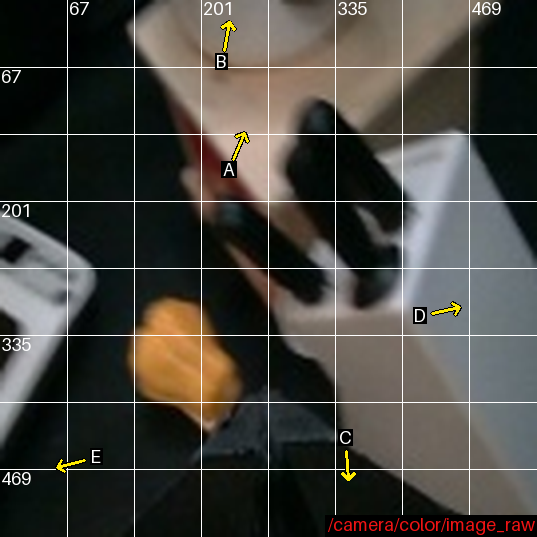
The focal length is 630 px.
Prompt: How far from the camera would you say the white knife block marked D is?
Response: Approximately 9.6 in.

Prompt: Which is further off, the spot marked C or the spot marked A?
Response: The spot marked A.

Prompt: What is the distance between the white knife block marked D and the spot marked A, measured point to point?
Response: Approximately 4.6 in.

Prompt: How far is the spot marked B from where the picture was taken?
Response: Approximately 11.7 in.

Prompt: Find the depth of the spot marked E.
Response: Approximately 14.1 in.

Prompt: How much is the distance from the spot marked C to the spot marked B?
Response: Approximately 9.0 in.

